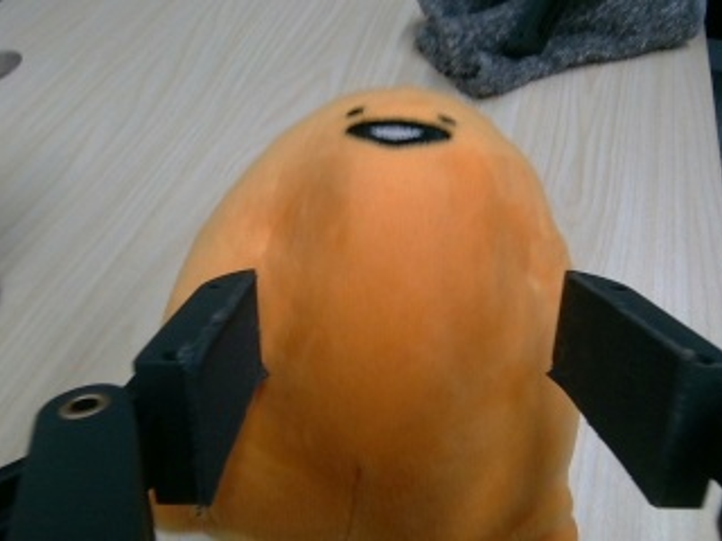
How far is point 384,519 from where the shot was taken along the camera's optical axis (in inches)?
3.99

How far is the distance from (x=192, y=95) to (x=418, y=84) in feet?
0.504

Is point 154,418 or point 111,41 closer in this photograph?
point 154,418

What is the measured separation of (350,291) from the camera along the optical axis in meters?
0.101

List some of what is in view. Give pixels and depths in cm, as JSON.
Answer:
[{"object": "plush", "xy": [400, 226], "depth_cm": 10.6}]

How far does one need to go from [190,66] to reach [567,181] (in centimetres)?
27.4

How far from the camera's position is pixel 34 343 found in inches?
9.13

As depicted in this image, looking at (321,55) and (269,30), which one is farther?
(269,30)

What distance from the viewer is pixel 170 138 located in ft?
1.020

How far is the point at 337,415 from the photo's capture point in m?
0.100

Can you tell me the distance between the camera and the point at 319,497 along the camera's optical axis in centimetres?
10.4

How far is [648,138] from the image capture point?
26.5 centimetres

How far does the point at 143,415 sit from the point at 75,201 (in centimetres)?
26.6

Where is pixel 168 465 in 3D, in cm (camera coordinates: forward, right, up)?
(6.9, -2.7, -2.7)

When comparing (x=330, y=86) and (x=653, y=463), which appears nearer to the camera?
(x=653, y=463)

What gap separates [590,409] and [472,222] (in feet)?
0.186

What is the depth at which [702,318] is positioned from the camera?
0.657 ft

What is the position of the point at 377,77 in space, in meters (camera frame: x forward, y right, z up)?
(0.324, 0.011, 0.128)
